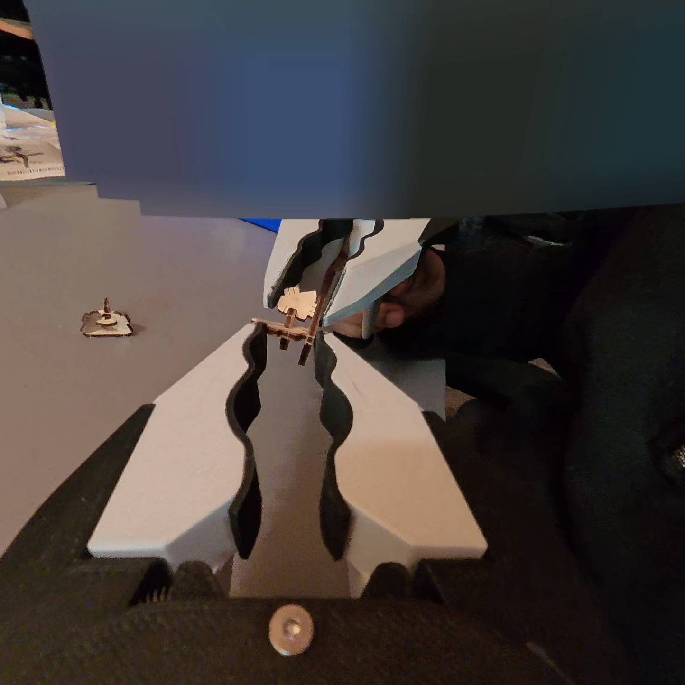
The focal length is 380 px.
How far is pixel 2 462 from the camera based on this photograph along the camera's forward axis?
0.159m

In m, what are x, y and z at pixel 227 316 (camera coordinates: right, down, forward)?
(-0.099, -0.021, 0.311)

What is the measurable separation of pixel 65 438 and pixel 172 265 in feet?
0.694

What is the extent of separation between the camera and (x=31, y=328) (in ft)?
0.760

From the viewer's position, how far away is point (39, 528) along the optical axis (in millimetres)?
58

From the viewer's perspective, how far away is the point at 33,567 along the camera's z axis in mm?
53

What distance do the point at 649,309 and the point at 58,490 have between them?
212 mm

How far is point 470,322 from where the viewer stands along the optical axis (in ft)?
1.062

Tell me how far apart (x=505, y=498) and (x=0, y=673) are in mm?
83

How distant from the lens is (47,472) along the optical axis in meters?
0.162

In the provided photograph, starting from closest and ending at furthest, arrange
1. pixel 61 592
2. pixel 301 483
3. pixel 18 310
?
pixel 61 592, pixel 301 483, pixel 18 310

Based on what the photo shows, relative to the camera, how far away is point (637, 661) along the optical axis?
0.518 feet

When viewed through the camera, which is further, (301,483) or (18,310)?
(18,310)

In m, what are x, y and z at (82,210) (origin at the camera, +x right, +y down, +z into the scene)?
(-0.282, -0.140, 0.389)

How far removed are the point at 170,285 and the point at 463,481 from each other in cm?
31.3

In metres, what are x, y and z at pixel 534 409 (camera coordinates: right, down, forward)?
(0.132, 0.049, 0.286)

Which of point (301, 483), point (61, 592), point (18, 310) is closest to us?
point (61, 592)

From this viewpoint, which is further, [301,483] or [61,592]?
[301,483]

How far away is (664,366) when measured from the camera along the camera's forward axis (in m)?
0.170

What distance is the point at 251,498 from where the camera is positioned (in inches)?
2.69

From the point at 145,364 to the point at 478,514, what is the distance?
23.0 cm

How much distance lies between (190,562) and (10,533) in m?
0.148

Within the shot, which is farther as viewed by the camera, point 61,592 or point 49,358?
point 49,358
